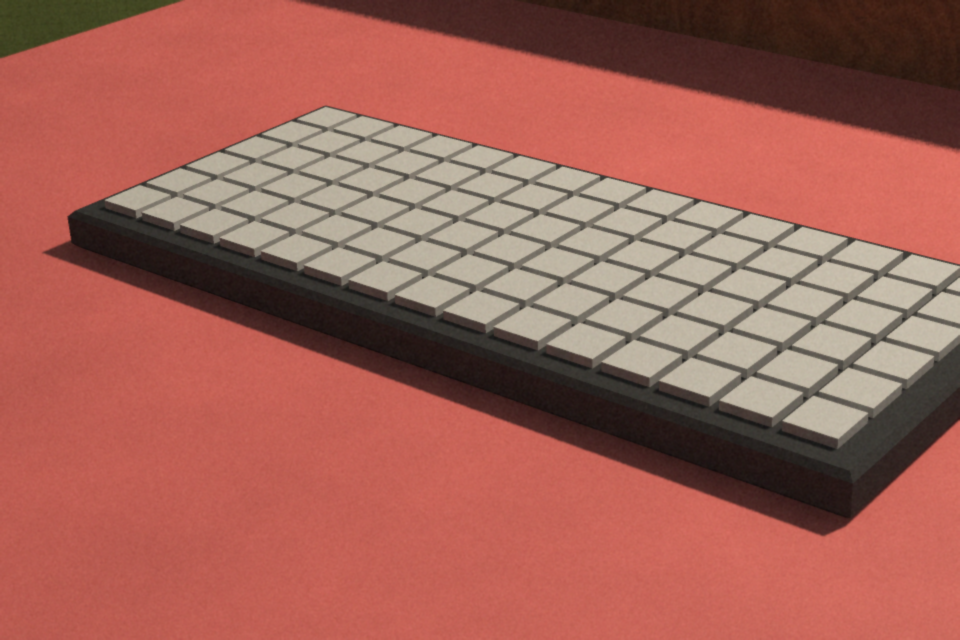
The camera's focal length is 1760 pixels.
Operator: What's the camera depth reading for the keyboard at pixel 570,295? Reply in plain English.
Robot: Along the camera's viewing axis, the keyboard at pixel 570,295 is 20.6in out.
Operator: Compute the depth of the spot at 900,190 in camera coordinates. Reply in plain English.
Robot: The distance between the lens and the spot at 900,190 is 24.8in.
Operator: So which is further, the spot at 812,217 or the spot at 142,449? Reply in plain English.
Robot: When the spot at 812,217 and the spot at 142,449 are compared by camera distance, the farther is the spot at 812,217.
Operator: Which is the closer of the two, the spot at 699,181 or the spot at 753,402? Reply in plain English.
Robot: Comparing the spot at 699,181 and the spot at 753,402, the smaller distance from the camera belongs to the spot at 753,402.
Operator: What's the z-distance of the spot at 575,204 from the camera? Reply in plain English.
Robot: The estimated depth of the spot at 575,204 from the camera is 23.1in.
Operator: the depth at the spot at 242,127? Reply in plain English.
Robot: Measured from the camera, the spot at 242,127 is 28.1in away.
